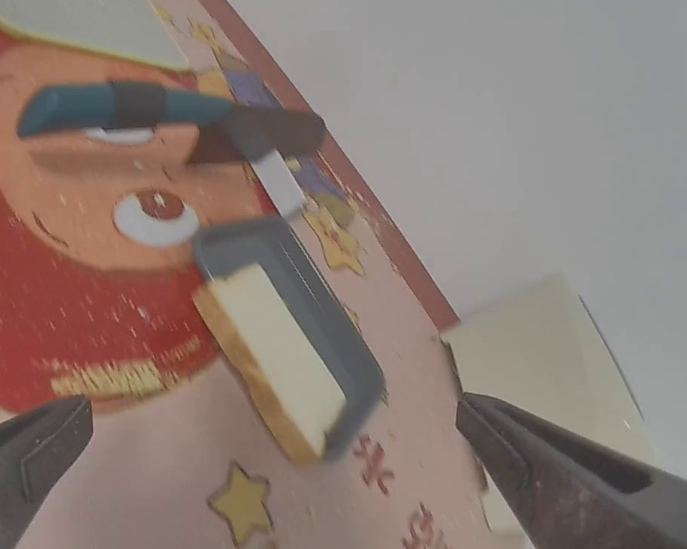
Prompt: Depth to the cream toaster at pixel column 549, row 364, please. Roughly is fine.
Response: 371 mm

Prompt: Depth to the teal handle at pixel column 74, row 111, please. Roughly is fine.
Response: 144 mm

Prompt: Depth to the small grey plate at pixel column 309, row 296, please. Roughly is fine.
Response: 305 mm

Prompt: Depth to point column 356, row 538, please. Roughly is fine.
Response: 218 mm

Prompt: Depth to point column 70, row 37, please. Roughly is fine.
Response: 213 mm

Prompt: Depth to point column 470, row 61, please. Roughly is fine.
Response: 474 mm

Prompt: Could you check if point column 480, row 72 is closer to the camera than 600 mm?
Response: Yes

